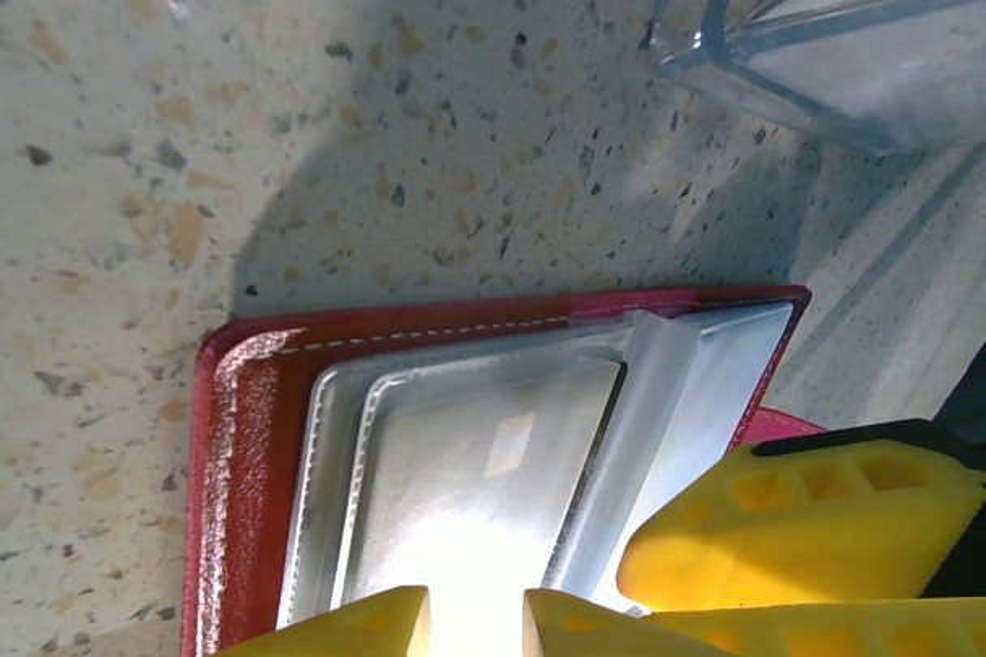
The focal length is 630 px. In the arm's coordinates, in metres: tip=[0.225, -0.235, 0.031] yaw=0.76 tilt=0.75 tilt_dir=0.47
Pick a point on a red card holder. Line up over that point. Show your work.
Red card holder: at (260, 365)
Spot straight below the gripper: (417, 560)
Error right in the image ≈ -0.016 m
Error up in the image ≈ 0.044 m
Image right, in the arm's axes = (cos(yaw), sin(yaw)) = (cos(0.76), sin(0.76)) = (0.725, 0.689)
Image up, in the arm's axes = (-sin(yaw), cos(yaw)) = (-0.689, 0.725)
Move = error right × image right + error up × image up = -0.016 × (0.725, 0.689) + 0.044 × (-0.689, 0.725) = (-0.042, 0.021) m
Goal = tip + move = (0.225, -0.235) + (-0.042, 0.021) = (0.183, -0.214) m
Length of the move = √((-0.042)² + 0.021²) = 0.047 m
Lined up already (within 0.02 m)? 0.047 ≥ 0.02, so no
